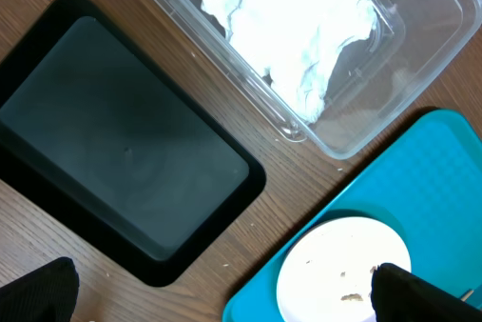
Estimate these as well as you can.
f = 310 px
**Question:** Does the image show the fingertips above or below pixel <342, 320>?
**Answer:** Above.

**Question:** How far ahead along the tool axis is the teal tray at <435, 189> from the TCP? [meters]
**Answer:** 0.291

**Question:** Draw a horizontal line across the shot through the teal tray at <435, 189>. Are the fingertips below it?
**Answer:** Yes.

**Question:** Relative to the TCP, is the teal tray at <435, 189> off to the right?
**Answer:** Yes.

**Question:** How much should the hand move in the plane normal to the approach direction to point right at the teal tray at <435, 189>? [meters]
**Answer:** right by 0.284, down by 0.139

